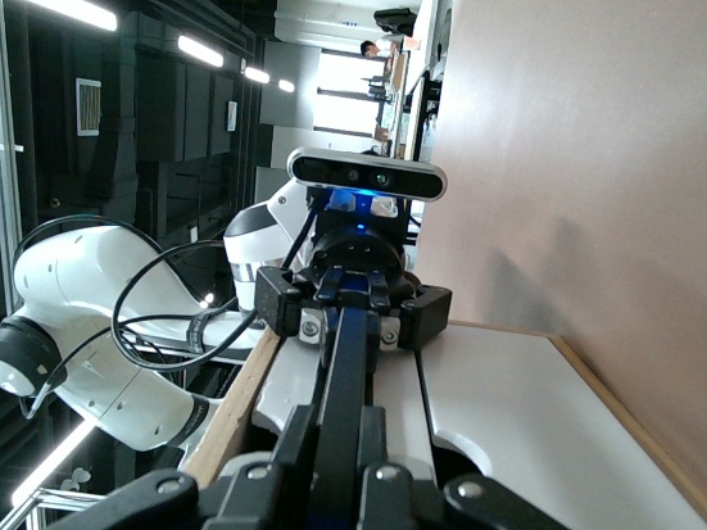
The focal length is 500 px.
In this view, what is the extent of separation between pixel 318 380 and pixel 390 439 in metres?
0.051

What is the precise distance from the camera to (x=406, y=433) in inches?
7.94

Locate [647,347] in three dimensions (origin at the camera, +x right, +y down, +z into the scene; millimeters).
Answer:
(154, 43, 254)

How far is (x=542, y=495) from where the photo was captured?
177 mm

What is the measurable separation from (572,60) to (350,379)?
35.2cm

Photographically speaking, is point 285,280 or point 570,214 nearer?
point 285,280

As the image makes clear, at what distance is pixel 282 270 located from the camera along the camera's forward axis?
1.019 feet

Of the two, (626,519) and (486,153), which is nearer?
(626,519)

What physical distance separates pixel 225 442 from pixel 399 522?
0.113 m

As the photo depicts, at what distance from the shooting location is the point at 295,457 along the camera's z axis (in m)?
0.130

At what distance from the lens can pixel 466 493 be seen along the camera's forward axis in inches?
4.27

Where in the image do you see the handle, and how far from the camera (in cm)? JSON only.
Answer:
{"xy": [345, 370], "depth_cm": 18.3}

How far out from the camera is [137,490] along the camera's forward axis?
11.2cm

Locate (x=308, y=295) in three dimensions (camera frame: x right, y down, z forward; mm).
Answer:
(-25, 18, 285)

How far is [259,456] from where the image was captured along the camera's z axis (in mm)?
182

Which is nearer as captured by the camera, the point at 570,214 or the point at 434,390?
the point at 434,390

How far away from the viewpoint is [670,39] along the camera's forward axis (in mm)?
262

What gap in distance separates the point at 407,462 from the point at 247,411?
2.88 inches
